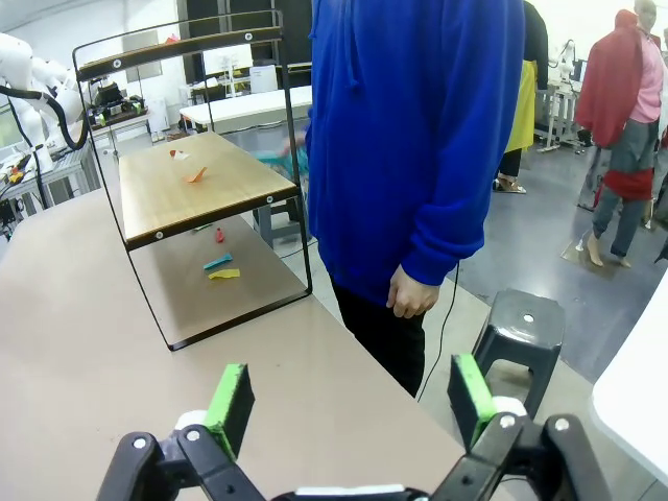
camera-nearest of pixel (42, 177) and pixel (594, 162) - pixel (42, 177)
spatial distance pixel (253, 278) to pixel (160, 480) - 0.5 meters
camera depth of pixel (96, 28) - 3.9 meters
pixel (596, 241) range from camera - 1.9 meters
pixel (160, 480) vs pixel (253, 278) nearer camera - pixel (160, 480)
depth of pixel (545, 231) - 2.3 meters
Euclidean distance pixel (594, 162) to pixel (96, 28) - 6.2 meters
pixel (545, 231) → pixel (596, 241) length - 0.4 meters
